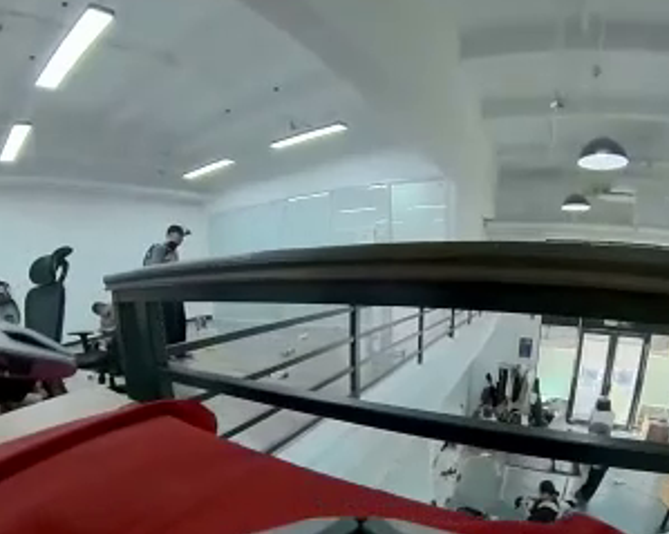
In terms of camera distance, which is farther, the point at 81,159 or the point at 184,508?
the point at 81,159

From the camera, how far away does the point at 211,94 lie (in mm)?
5011

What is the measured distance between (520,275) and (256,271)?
1.187 feet

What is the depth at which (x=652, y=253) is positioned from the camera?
26.0cm

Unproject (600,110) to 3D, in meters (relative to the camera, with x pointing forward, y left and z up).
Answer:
(3.924, -3.534, 2.375)

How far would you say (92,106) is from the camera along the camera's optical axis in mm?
4631

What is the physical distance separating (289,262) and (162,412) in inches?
13.52

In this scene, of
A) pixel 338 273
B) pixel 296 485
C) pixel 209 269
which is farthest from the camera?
pixel 209 269

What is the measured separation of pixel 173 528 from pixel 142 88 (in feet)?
18.79

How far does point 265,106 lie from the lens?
5461 mm

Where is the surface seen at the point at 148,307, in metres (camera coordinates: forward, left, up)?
(0.780, 0.452, -0.081)

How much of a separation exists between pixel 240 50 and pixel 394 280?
4.71m

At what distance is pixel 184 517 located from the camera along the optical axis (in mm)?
262

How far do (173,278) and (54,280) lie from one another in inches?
45.45

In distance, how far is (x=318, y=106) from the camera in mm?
5475

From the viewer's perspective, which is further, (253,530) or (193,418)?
(193,418)

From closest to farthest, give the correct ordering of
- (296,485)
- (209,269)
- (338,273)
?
(296,485)
(338,273)
(209,269)

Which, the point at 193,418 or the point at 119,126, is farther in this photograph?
the point at 119,126

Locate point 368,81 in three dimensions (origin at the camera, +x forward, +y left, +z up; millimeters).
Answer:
(2163, -198, 1204)

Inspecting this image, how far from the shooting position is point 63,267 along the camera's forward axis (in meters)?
1.42

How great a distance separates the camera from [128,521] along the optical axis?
0.25 m

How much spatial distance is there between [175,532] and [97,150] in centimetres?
712.3

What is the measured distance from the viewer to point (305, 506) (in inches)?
10.95
